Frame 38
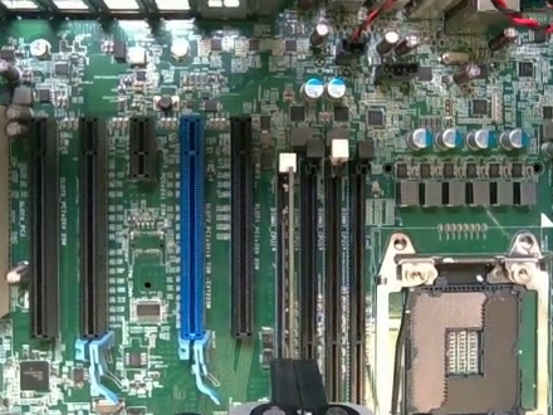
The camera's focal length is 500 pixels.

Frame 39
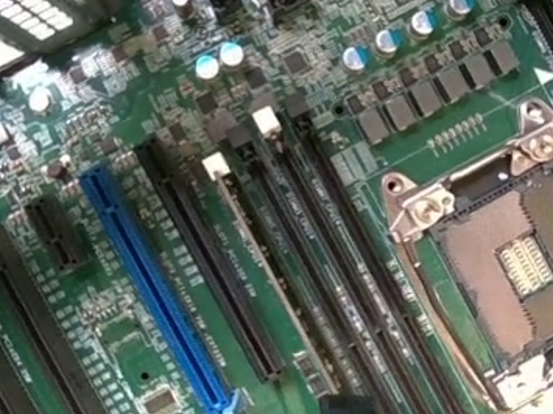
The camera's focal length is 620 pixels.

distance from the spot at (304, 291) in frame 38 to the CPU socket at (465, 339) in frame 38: 74 mm
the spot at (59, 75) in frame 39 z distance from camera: 212 mm
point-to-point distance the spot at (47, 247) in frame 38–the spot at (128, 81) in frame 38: 77 mm
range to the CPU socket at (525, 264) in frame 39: 214 mm
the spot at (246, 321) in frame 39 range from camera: 205 mm
